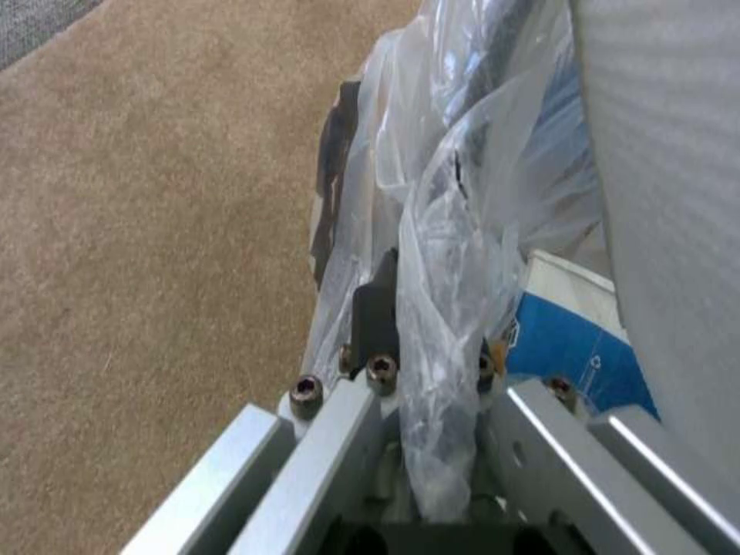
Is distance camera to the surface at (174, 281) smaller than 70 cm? yes
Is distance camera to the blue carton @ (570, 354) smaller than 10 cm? no
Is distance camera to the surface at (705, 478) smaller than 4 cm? no
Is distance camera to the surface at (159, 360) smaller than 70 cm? yes
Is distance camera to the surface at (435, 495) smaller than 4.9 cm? no
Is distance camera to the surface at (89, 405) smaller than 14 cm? no
